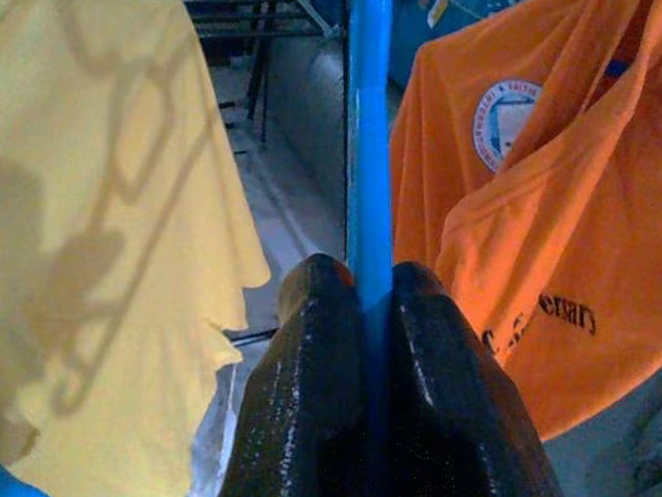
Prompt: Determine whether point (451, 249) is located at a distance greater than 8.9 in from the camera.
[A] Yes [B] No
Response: A

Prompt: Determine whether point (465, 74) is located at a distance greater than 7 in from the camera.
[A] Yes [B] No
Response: A

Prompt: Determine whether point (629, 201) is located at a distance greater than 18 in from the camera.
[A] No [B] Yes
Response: A

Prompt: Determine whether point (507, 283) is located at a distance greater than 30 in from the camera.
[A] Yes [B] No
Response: B

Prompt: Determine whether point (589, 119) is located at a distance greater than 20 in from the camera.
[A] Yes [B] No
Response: B

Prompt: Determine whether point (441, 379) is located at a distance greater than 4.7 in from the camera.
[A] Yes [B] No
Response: B

